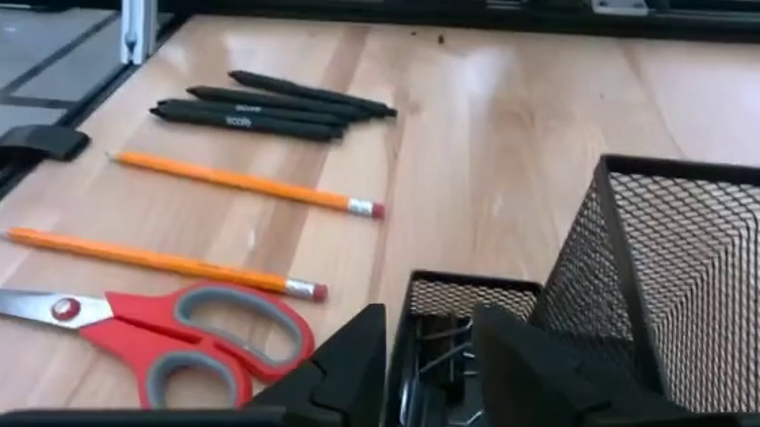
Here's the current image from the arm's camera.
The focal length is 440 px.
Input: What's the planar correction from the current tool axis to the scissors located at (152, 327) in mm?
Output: left: 114 mm and down: 45 mm
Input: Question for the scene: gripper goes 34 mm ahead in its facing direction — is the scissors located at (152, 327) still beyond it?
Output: yes
